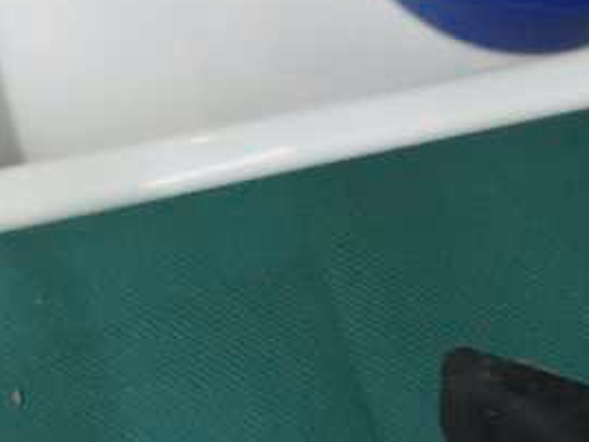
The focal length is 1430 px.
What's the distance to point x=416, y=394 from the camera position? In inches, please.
11.0 in.
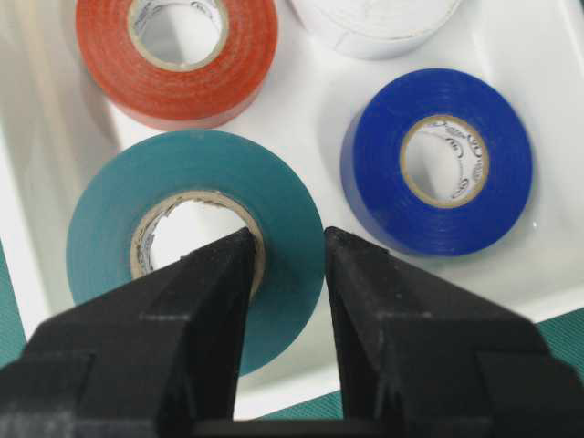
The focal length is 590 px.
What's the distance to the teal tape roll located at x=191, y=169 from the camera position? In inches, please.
6.0 in.
